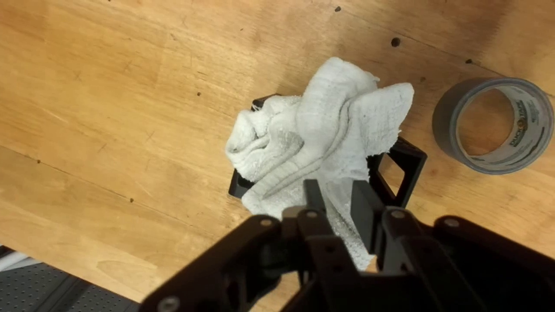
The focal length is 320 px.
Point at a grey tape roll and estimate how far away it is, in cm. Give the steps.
Location: (526, 126)
Edges: (493, 78), (493, 174)
Size in the image = 174 - 78 = 96 px
Actual size: about 9.2 cm
Distance = focal length * actual size / size in the image = 320 * 9.2 / 96 = 30.7 cm
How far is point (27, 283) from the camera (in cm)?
92.3
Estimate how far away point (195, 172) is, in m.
0.400
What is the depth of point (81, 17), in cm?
37.0
